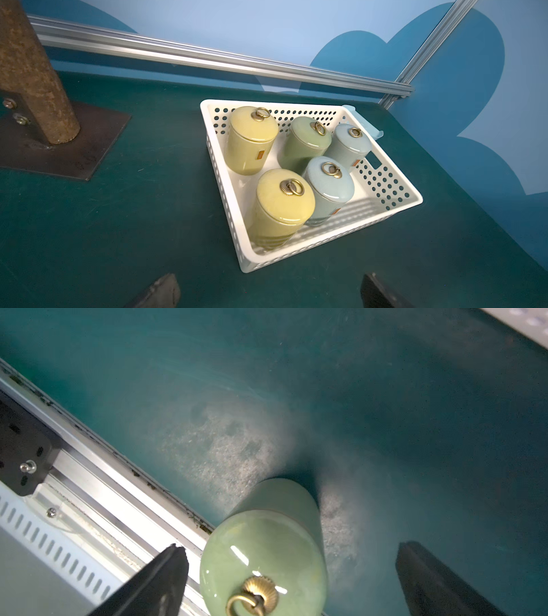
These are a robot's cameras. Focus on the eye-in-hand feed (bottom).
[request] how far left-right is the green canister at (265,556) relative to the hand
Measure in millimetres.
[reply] Left by 18 mm
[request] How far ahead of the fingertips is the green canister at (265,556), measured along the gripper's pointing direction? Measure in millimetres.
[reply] 24 mm
